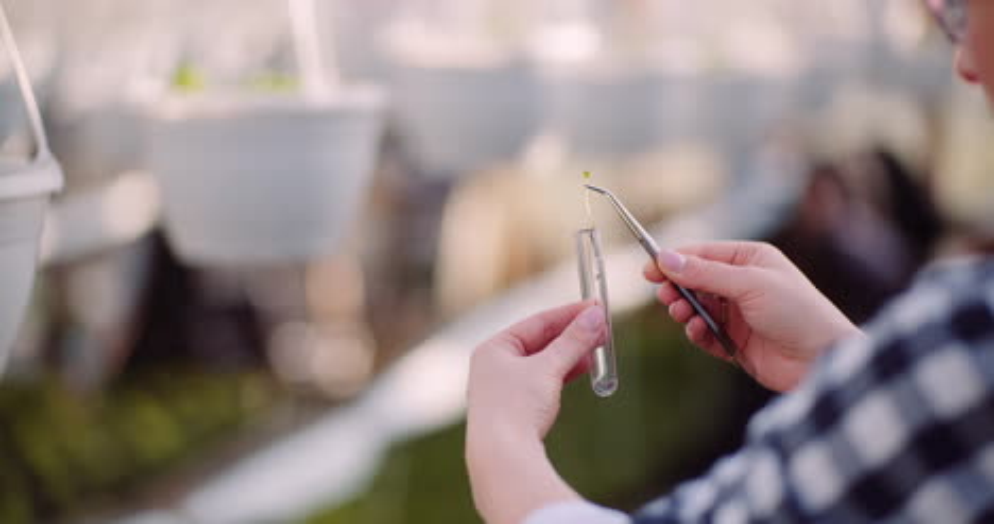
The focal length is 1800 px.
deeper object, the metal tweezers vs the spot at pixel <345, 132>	the spot at pixel <345, 132>
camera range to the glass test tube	1.2 m
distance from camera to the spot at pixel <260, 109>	1.6 m
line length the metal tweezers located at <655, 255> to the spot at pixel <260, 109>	0.5 m
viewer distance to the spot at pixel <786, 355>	1.3 m
